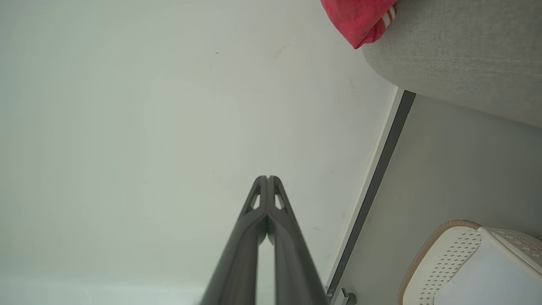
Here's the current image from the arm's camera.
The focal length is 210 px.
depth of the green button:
Green button not visible
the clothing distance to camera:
20.5 centimetres
